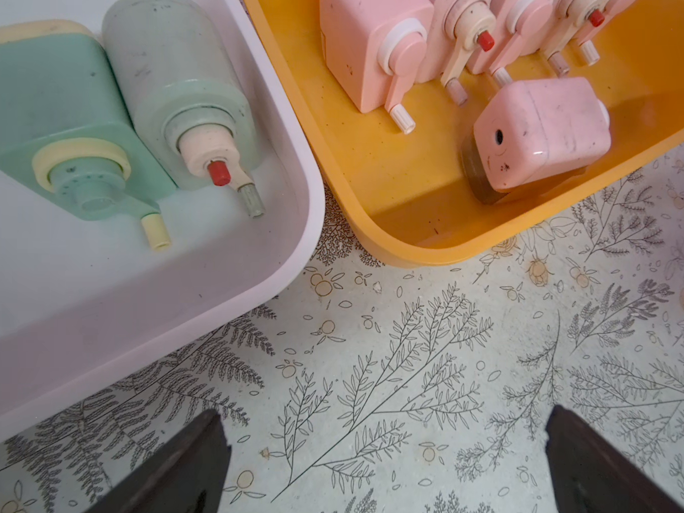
Q: How big is the gap between the gripper tips and the white tray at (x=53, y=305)? Spell it out.
A: nine inches
